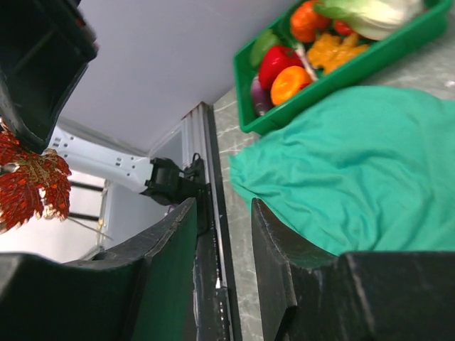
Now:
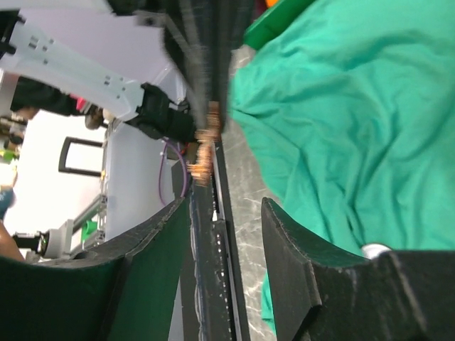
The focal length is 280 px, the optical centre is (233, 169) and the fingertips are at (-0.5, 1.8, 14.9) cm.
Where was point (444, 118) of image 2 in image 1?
[418, 227]
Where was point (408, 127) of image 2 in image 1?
[390, 229]
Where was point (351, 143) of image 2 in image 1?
[344, 236]
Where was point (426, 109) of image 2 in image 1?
[404, 216]
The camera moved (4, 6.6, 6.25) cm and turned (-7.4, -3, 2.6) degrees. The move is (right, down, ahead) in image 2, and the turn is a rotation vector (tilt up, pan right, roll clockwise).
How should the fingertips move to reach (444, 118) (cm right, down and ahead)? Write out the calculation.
Same point in image 1: (418, 227)
Lens distortion: small
Corrected for the turn = (418, 227) rotated by (7.4, 3, -2.6) degrees = (438, 183)
Parallax in y = 183 - 118 = 65 px
Pixels from centre = 183 - 169 = 14 px
Depth = (focal length · move down - pixels from centre · move ahead) / parallax = (280 · 6.6 - 14 · 6.25) / 65 = (1848 - 87.5) / 65 = 1760.5 / 65 = 27.1 cm
Right of the camera ≈ 20.8 cm
Down from the camera ≈ -4.9 cm
From the fingertips = (right, down, depth) - fingertips = (20.8, -4.9, 27.1) - (-0.5, 1.8, 14.9) = (21.3, -6.7, 12.2) cm
Between the fingers? no
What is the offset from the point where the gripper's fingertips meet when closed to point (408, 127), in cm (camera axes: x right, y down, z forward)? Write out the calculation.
Same point in image 1: (390, 229)
Lens distortion: small
Corrected for the turn = (390, 229) rotated by (7.4, 3, -2.6) degrees = (409, 186)
Parallax in y = 186 - 127 = 59 px
Pixels from centre = 186 - 169 = 17 px
Depth = (focal length · move down - pixels from centre · move ahead) / parallax = (280 · 6.6 - 17 · 6.25) / 59 = (1848 - 106.25) / 59 = 1741.75 / 59 = 29.5 cm
Right of the camera ≈ 18.7 cm
Down from the camera ≈ -4.4 cm
From the fingertips = (right, down, depth) - fingertips = (18.7, -4.4, 29.5) - (-0.5, 1.8, 14.9) = (19.2, -6.2, 14.6) cm
Between the fingers? no
